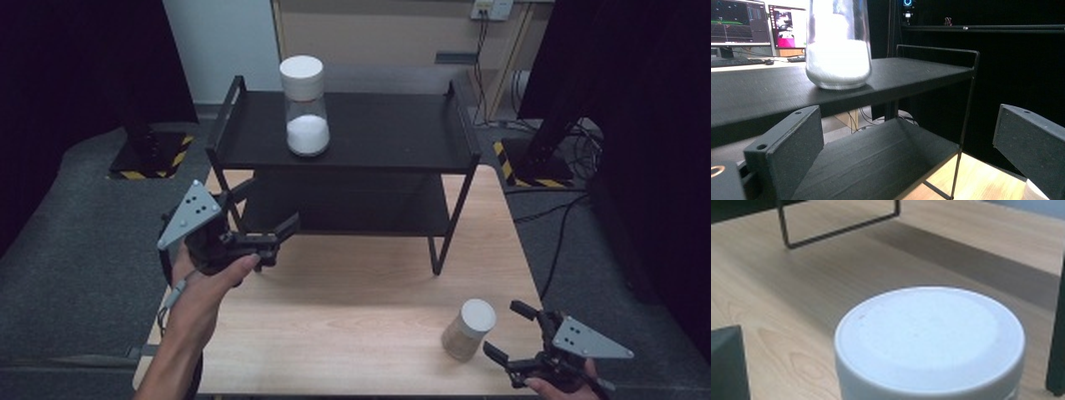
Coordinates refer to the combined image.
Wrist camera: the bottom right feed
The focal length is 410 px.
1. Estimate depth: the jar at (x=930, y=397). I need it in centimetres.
Roughly 11.1 centimetres.
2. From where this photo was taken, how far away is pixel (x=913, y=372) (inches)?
Estimated at 4.6 inches.
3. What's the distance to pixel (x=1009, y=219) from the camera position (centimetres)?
Its depth is about 68.7 centimetres.
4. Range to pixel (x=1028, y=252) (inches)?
Somewhere near 22.3 inches.
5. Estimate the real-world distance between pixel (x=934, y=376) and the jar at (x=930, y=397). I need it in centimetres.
About 0.7 centimetres, straight-line.
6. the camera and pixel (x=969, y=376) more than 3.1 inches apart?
Yep
